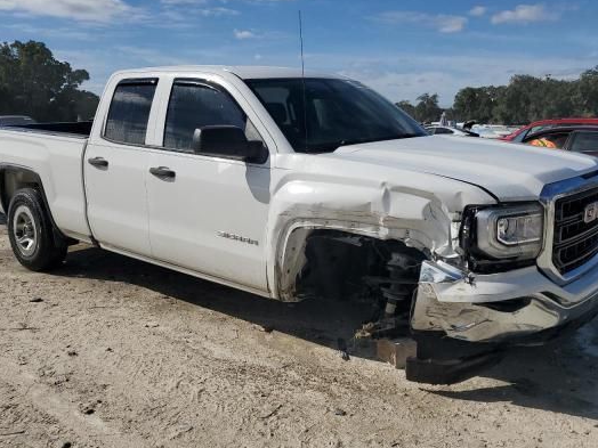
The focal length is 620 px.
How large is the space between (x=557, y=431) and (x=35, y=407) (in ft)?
9.52

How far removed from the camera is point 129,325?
4903 mm

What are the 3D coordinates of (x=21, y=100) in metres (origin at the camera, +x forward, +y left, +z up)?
(58.25, 26.08, 11.56)

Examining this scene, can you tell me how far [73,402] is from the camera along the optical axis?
11.8ft

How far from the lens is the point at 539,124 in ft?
43.8

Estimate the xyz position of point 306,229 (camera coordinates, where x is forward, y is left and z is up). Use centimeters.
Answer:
(388, -5, -4)

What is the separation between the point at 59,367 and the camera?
4.09 meters

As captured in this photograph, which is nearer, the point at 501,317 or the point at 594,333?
the point at 501,317

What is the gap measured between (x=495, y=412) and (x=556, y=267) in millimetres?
896

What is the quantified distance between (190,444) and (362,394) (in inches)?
43.6

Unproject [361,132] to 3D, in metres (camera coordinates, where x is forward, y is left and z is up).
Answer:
(4.52, -0.45, 0.66)

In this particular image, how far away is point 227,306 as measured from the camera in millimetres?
5359

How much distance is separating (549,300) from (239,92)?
8.00ft

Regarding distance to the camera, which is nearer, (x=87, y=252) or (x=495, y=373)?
(x=495, y=373)

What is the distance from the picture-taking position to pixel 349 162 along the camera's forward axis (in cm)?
374

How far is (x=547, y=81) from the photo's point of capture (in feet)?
252

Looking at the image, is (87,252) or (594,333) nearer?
(594,333)

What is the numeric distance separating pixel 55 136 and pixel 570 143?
384 inches

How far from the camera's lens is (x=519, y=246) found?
3.32m

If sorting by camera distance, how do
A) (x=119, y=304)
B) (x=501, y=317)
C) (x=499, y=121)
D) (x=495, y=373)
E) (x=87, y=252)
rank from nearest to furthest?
(x=501, y=317)
(x=495, y=373)
(x=119, y=304)
(x=87, y=252)
(x=499, y=121)

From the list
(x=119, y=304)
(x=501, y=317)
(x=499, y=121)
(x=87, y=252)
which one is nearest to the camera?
(x=501, y=317)

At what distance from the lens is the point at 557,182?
3.51 meters

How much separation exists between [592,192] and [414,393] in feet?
5.38
